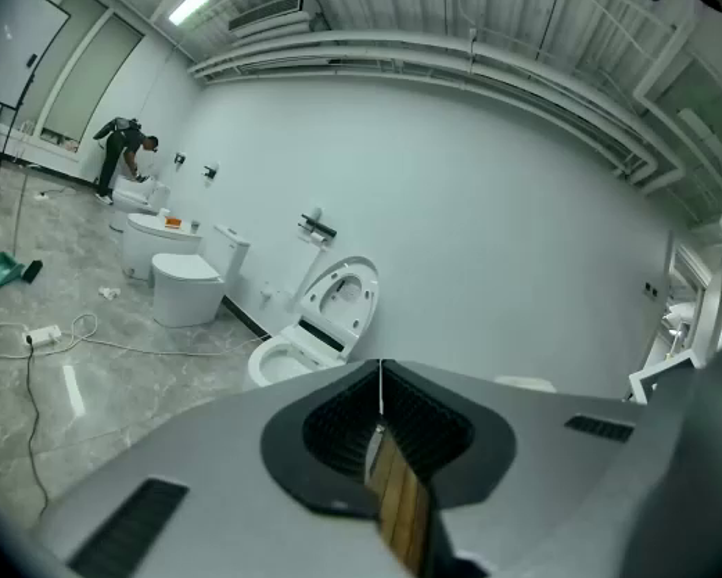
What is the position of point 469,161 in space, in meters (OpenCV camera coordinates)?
(0.744, -0.870, 1.164)

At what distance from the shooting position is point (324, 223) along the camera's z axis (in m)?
1.498

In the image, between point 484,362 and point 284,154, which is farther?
point 284,154

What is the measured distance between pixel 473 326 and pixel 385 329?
55.5cm

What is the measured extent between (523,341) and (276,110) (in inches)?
119.27

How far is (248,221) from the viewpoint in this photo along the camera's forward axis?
1.746 metres

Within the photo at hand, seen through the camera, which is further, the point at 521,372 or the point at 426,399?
the point at 521,372

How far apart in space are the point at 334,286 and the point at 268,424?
123.0 cm

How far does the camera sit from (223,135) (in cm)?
194.9

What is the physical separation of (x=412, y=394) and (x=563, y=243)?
1597 mm

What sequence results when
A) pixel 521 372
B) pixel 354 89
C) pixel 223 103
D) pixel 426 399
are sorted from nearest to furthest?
pixel 426 399 → pixel 521 372 → pixel 354 89 → pixel 223 103

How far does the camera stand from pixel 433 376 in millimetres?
92

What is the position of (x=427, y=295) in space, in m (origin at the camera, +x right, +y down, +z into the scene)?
(0.418, 0.049, 1.280)

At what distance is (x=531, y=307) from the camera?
3.515ft

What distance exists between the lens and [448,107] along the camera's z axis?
1.180m

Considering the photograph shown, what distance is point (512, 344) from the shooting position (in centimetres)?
111.5

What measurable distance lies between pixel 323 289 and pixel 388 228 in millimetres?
591

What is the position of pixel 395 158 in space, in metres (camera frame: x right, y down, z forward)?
(0.245, -0.945, 1.323)

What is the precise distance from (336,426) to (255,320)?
6.150ft

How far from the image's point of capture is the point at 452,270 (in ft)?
4.028

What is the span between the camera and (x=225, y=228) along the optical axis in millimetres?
1433

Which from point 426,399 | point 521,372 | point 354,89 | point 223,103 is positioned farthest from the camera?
point 223,103

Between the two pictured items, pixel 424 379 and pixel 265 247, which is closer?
pixel 424 379
